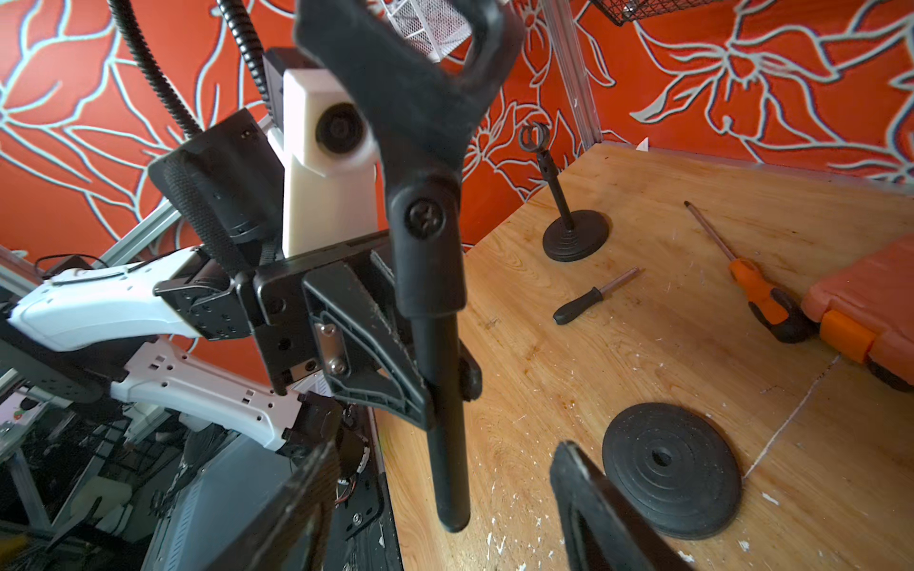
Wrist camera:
Distance from the jaw tips to the orange screwdriver near <779, 314> along the approach axis?
216 millimetres
Does reaching the orange screwdriver near <779, 314> mean moving the hand left or right?
right
